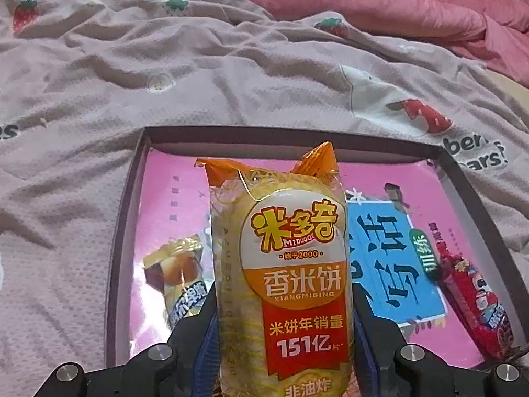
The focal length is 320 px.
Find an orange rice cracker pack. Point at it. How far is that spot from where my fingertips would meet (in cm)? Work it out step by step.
Where the fingertips would meet: pixel (289, 291), depth ≈ 13.1 cm
Orange rice cracker pack: pixel (284, 309), depth ≈ 8.8 cm
Ahead = object depth - fingertip depth = 8.8 - 13.1 = -4.3 cm
Right of the fingertips ≈ -0.1 cm
Down from the fingertips ≈ -0.6 cm
Total distance = √(ahead² + right² + down²) = √((-4.3)² + (-0.1)² + (-0.6)²) = 4.3 cm
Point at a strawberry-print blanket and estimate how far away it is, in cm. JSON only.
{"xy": [35, 121], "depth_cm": 23.4}
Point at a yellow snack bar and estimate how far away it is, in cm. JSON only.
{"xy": [179, 272], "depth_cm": 17.4}
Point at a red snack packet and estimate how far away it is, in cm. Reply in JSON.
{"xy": [474, 305], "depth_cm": 20.8}
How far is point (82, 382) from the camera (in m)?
0.061
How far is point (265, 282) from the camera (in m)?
0.088
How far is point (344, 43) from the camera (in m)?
0.469
